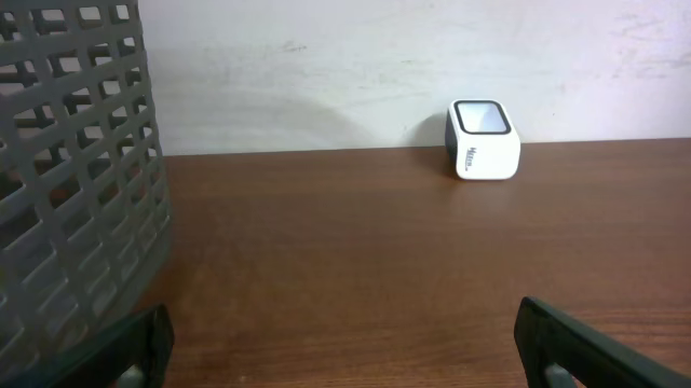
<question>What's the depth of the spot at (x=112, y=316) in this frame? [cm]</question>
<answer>Maybe 26.8 centimetres.</answer>
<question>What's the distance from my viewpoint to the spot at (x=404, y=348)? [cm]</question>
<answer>About 28.4 centimetres.</answer>
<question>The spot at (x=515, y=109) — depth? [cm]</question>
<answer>62.1 centimetres, roughly.</answer>
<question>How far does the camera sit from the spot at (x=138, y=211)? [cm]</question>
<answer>The spot at (x=138, y=211) sits about 29.9 centimetres away.</answer>
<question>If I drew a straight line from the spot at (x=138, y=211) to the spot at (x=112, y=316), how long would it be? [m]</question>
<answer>The distance is about 0.085 metres.</answer>
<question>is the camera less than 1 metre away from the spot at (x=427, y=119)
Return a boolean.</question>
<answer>true</answer>
